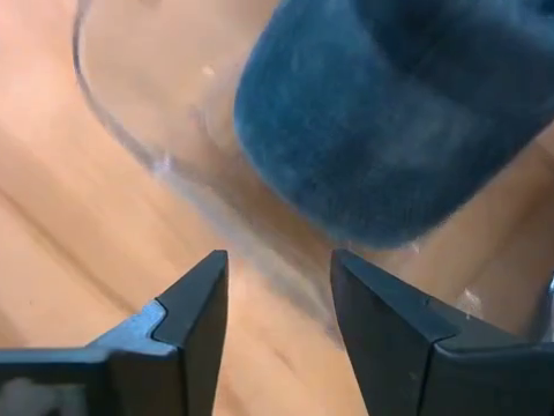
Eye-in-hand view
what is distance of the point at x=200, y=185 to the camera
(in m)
0.214
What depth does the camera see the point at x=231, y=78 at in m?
0.212
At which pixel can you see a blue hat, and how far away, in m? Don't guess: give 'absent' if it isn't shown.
x=403, y=116, 0.155m
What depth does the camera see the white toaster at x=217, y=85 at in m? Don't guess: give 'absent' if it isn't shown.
absent
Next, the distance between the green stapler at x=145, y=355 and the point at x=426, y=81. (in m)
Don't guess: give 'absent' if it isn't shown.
absent
